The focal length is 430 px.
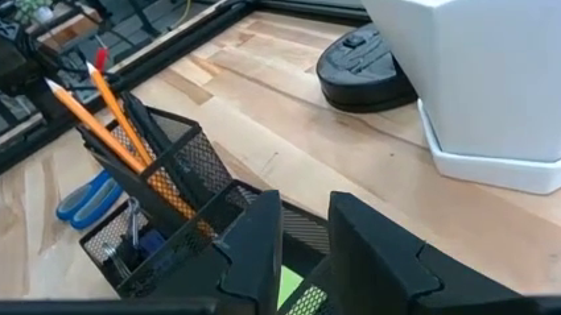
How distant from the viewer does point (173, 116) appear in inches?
11.75

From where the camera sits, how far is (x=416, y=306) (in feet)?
0.206

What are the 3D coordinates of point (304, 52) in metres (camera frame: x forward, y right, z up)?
(0.536, 0.030, 0.133)

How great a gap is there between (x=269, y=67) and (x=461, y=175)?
1.040 feet

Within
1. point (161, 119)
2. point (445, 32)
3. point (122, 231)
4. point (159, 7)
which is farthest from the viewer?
point (159, 7)

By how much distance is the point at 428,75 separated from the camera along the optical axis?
0.235m

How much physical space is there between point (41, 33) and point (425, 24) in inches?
65.92

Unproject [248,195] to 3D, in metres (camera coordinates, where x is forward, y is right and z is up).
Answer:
(0.294, -0.022, -0.026)

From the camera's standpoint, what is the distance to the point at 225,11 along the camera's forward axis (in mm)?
760

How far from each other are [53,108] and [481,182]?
613mm

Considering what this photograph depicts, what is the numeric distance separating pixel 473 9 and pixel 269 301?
169 mm

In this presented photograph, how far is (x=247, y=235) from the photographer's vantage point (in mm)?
79

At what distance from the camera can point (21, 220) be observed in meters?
0.490

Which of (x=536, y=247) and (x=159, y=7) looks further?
(x=159, y=7)

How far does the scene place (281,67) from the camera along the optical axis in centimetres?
52.8

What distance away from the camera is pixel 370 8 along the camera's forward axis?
9.81 inches

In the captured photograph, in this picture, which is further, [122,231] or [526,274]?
[122,231]

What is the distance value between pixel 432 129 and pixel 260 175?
0.495 ft

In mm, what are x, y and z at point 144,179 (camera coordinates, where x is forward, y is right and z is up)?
(260, -83, -13)

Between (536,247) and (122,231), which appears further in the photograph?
(122,231)

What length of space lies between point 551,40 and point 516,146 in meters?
0.071

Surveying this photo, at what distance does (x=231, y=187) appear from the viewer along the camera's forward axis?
297 millimetres

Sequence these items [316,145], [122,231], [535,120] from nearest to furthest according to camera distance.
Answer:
[535,120] → [122,231] → [316,145]
